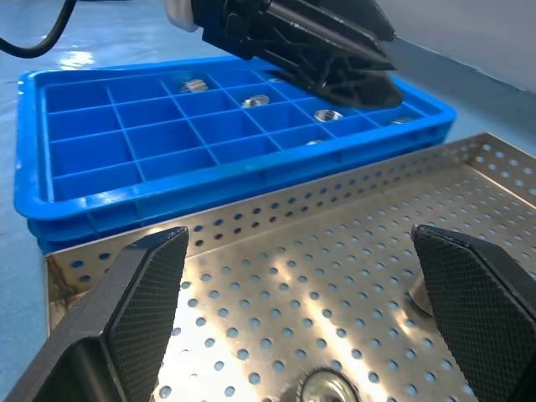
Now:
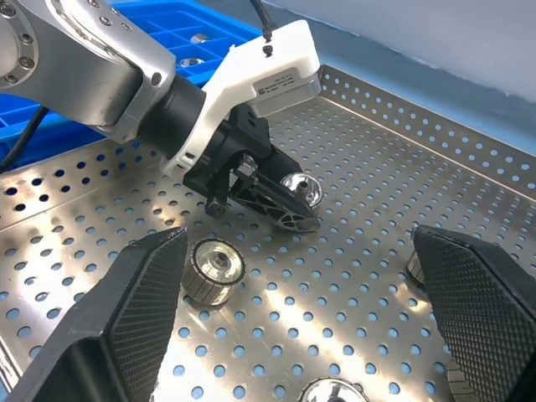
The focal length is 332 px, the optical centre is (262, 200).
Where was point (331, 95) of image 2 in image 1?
[488, 168]
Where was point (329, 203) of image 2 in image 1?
hidden
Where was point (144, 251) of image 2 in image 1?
on the gripper
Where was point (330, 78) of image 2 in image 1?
[490, 150]
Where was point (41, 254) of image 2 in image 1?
hidden
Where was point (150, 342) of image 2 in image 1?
on the gripper
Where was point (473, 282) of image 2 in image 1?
on the gripper
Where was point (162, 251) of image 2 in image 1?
on the gripper
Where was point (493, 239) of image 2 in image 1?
out of view
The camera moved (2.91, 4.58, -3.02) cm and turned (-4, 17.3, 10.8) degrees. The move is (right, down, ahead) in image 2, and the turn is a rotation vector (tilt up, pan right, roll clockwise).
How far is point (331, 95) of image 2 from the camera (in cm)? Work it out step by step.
Match in image 1: (488, 168)
Lens distortion: small
Corrected for the turn = (488, 168) rotated by (4, -17.3, -10.8) degrees = (355, 122)
Disparity in y = 122 − 95 = 27 px
Pixels from centre = 122 − 200 = -78 px
Depth = (focal length × move down − pixels from centre × move ahead) / disparity = (332 × 4.58 − (-78) × (-3.02)) / 27 = (1520.56 − 235.56) / 27 = 1285 / 27 = 47.6 cm
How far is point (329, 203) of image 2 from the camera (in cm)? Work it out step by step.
Match in image 1: hidden, so can't triangulate
Depth ≈ 32.8 cm
